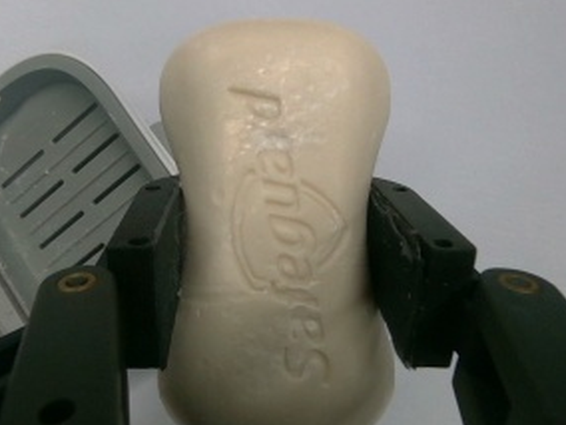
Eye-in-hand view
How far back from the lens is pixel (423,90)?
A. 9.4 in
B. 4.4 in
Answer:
A.
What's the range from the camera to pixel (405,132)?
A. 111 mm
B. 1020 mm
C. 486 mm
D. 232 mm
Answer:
D.
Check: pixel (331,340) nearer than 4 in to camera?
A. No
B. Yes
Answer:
B.
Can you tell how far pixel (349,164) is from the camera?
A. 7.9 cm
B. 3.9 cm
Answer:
A.
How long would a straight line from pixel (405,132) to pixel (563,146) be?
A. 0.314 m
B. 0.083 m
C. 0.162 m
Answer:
B.
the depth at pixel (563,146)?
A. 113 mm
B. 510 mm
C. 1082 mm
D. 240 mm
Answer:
D.
